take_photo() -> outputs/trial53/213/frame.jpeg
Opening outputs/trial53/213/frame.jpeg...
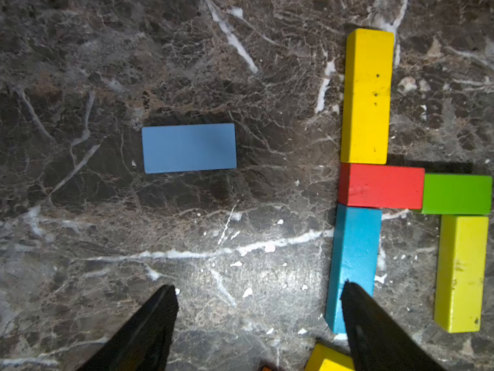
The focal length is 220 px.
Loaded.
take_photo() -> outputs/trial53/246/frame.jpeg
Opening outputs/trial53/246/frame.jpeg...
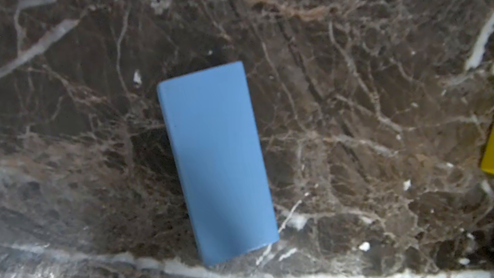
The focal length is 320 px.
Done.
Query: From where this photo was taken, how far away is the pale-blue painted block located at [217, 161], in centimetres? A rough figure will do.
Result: In this image, the depth of the pale-blue painted block located at [217, 161] is roughly 11 centimeters.
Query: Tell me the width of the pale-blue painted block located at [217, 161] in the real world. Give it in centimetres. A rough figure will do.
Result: A grasp on the pale-blue painted block located at [217, 161] requires a jaw opening of about 3 centimeters.
